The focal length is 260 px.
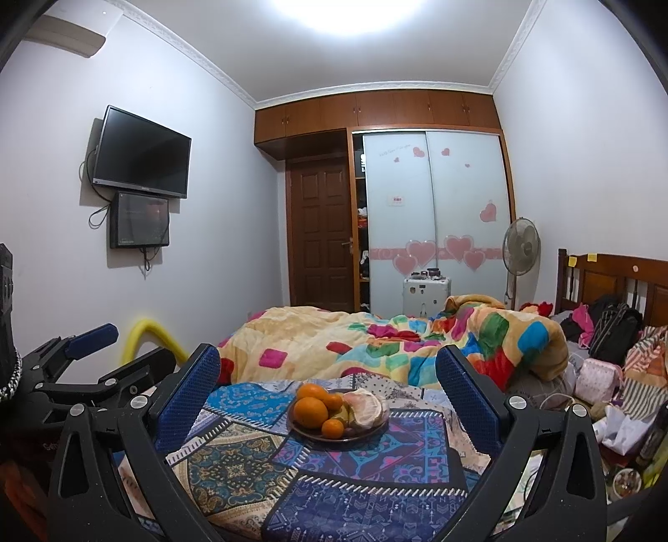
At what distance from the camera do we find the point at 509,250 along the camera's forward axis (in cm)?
149.3

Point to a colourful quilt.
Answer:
(375,338)

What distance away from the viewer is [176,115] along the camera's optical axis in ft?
4.34

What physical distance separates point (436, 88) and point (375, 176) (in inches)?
46.68

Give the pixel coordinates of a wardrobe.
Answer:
[434, 217]

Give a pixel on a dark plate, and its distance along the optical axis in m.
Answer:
[313, 436], 0.383 m

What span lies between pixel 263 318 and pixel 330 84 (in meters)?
2.33

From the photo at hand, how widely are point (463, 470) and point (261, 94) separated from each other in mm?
3042

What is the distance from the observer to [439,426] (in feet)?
1.26

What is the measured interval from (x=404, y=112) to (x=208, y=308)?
2453 mm

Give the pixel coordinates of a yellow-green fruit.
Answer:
(341, 412)

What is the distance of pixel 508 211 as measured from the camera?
190.2cm

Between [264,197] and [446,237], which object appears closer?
[446,237]

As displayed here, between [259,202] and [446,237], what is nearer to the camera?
[446,237]

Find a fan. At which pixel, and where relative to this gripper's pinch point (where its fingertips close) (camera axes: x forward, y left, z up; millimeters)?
[521, 247], offset (1337, -1406, 245)

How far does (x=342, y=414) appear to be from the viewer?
415 mm

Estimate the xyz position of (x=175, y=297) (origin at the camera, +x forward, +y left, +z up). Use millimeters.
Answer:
(1488, 985, -138)

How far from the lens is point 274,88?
207.4 cm

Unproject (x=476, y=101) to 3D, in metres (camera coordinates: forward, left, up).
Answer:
(1.804, -1.505, 1.758)

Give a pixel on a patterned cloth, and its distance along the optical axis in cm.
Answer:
(334, 479), 28.7 cm

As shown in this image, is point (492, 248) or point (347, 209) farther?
point (347, 209)

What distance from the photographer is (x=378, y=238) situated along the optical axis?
7.499 feet

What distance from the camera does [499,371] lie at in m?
0.58
